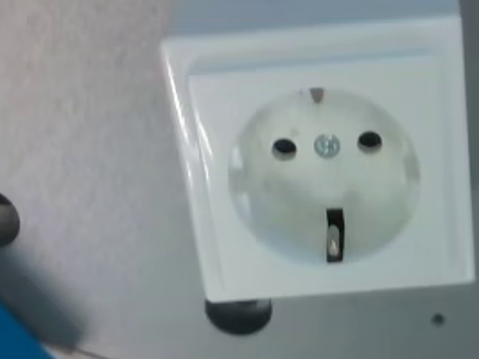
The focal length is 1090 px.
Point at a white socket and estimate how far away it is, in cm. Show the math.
Location: (318, 76)
Edges: (180, 141), (464, 118)
Apparent size = √((464 − 180)² + (141 − 118)²) = 285 px
Real size ≈ 5.9 cm
Depth = focal length × real size ÷ apparent size = 1090 × 5.9 ÷ 285 = 22.6 cm
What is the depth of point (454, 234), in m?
0.234
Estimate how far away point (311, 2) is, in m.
0.231
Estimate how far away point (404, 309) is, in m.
0.299
